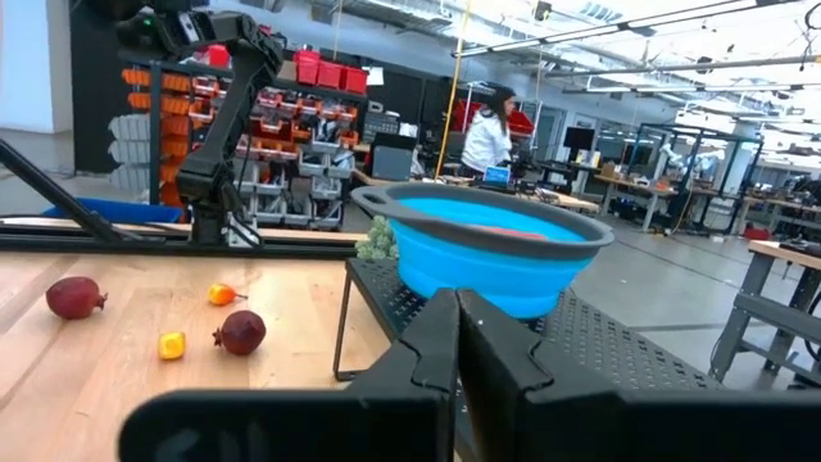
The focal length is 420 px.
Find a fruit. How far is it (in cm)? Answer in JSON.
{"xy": [72, 295], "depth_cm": 46.6}
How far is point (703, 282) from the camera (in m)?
4.474
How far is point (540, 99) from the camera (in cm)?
577.9
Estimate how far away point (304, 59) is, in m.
2.292
